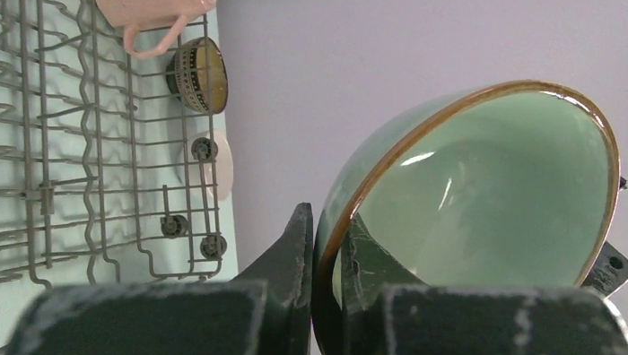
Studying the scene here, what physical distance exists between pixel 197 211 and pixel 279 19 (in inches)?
20.34

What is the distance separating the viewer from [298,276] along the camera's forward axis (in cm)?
8.1

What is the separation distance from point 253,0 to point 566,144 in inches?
32.02

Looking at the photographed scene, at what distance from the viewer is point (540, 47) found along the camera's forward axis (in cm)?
74.8

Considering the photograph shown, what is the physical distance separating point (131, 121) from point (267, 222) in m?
0.435

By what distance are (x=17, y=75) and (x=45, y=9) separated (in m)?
0.077

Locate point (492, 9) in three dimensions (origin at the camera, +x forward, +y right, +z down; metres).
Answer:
(0.758, 0.368, -0.346)

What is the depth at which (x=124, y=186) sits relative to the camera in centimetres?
45.3

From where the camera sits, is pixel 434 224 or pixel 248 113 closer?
pixel 434 224

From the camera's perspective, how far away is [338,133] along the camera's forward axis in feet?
2.690

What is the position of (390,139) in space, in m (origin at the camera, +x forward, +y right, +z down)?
(0.112, 0.023, -0.011)

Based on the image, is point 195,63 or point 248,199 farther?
point 248,199

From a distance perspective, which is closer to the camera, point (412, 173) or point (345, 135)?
point (412, 173)

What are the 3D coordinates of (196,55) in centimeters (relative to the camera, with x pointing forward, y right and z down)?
(52.6, -15.9, -16.6)

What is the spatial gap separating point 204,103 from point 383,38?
431mm

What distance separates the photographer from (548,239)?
0.533 feet

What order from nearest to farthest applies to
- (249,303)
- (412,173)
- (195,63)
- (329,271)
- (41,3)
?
(249,303), (329,271), (412,173), (41,3), (195,63)

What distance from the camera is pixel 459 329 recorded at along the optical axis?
0.031 metres

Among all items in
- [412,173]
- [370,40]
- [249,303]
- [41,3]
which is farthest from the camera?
[370,40]

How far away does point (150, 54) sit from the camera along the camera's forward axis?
0.436m

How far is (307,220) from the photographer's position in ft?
0.399

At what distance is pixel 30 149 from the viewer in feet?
1.097

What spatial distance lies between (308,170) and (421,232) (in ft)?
2.193
